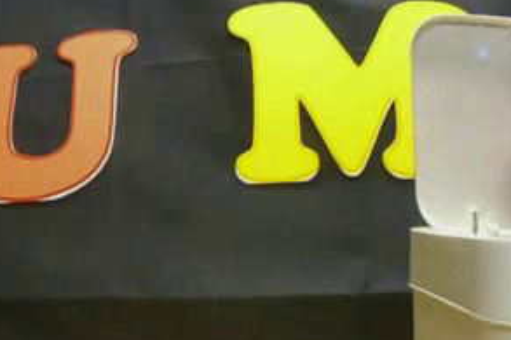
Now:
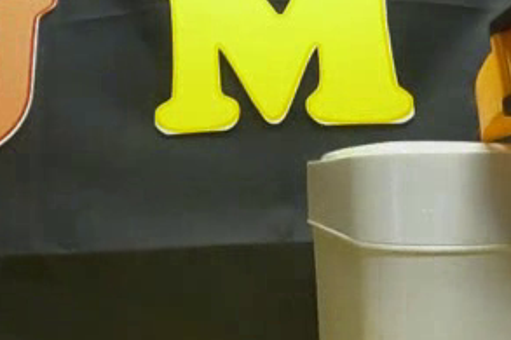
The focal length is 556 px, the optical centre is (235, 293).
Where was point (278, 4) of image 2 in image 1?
[356, 55]
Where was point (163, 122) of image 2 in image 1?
[244, 171]
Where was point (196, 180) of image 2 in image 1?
[276, 230]
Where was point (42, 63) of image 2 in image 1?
[123, 106]
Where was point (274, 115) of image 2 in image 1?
[353, 168]
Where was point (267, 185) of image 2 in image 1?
[346, 237]
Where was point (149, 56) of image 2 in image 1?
[230, 103]
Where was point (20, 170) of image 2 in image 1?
[100, 212]
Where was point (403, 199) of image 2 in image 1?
out of view
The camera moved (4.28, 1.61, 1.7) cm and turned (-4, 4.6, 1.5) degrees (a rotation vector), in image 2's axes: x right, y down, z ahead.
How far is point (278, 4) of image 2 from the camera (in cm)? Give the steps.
Match in image 1: (356, 55)
Lens distortion: too large to triangulate
Estimated depth ≈ 64.1 cm
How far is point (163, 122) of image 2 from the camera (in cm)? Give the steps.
Match in image 1: (244, 171)
Lens distortion: too large to triangulate
Estimated depth ≈ 66.4 cm
